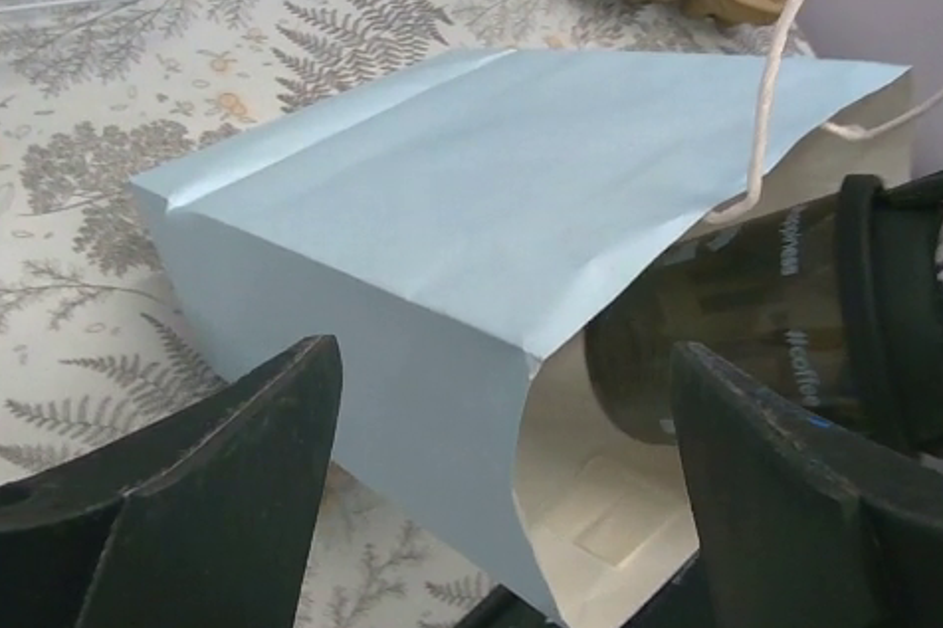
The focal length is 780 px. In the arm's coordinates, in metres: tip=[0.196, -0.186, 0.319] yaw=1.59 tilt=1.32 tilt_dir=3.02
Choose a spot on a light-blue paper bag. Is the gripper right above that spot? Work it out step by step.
Light-blue paper bag: at (442, 216)
Spot straight below the gripper: (218, 505)
Offset right in the picture ≈ 0.020 m
Offset up in the picture ≈ 0.071 m
Picture right, in the arm's axes = (cos(yaw), sin(yaw)) = (cos(1.59), sin(1.59)) = (-0.019, 1.000)
Picture up, in the arm's axes = (-sin(yaw), cos(yaw)) = (-1.000, -0.019)
Move = offset right × picture right + offset up × picture up = 0.020 × (-0.019, 1.000) + 0.071 × (-1.000, -0.019) = (-0.071, 0.019) m
Target = tip + move = (0.196, -0.186) + (-0.071, 0.019) = (0.125, -0.167) m
Length of the move = √((-0.071)² + 0.019²) = 0.073 m
Lined up (within 0.02 m)? 0.073 ≥ 0.02, so no
